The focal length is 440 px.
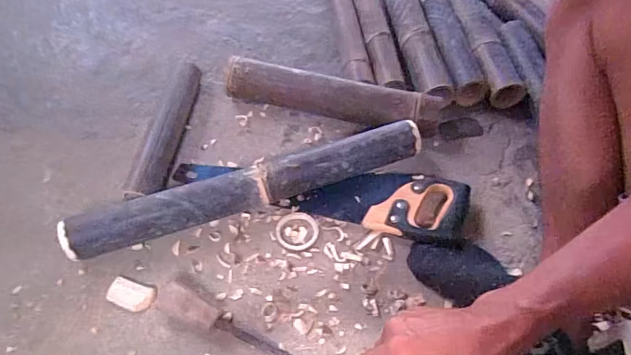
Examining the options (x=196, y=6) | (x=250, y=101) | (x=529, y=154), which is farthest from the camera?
(x=196, y=6)

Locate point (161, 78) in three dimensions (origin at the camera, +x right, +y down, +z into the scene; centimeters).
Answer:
(-29.7, -19.0, 84.2)

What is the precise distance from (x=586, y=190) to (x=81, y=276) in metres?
0.636

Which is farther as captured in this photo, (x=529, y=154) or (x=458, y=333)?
(x=529, y=154)

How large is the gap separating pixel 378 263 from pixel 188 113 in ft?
1.335

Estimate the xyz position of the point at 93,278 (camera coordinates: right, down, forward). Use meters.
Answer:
(-0.312, 0.141, 0.613)

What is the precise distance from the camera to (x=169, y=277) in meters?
0.618

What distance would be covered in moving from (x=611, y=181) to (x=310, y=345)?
15.35 inches

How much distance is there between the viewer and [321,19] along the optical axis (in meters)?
0.950

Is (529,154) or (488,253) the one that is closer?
(488,253)

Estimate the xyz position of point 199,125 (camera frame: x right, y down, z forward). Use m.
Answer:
(-0.208, -0.092, 0.783)

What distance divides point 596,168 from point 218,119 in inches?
23.22

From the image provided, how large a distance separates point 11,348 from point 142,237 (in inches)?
8.02

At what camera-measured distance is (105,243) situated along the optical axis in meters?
0.605

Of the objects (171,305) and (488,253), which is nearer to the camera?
(171,305)

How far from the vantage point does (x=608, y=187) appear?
1.392ft

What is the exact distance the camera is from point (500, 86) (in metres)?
0.759

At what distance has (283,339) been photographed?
57.0 centimetres

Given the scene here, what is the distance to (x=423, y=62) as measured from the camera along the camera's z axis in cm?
79.1

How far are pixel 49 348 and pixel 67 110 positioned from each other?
1.430ft

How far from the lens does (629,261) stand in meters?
0.338

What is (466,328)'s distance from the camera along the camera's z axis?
37.3cm

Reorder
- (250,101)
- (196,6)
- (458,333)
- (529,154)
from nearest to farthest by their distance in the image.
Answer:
1. (458,333)
2. (529,154)
3. (250,101)
4. (196,6)
